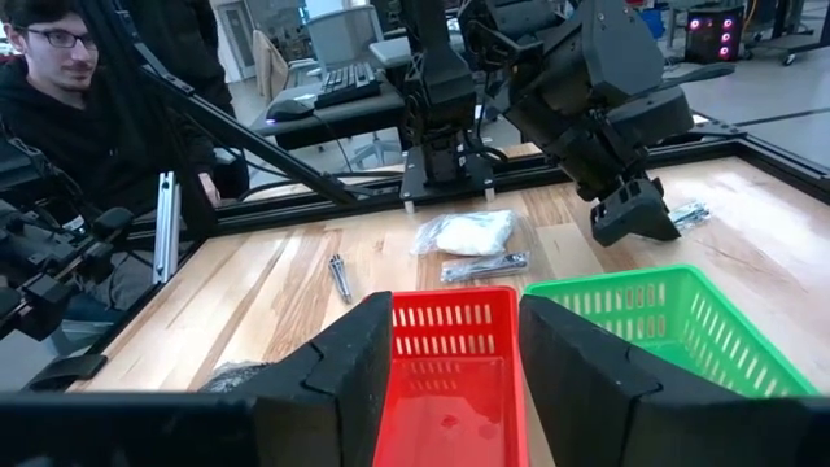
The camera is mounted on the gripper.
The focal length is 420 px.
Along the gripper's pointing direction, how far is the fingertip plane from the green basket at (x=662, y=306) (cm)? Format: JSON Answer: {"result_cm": 15.5}
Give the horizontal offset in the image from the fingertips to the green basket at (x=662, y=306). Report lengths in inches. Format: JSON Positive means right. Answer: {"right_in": 6.2}
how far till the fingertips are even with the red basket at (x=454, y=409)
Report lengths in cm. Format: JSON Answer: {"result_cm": 13.0}
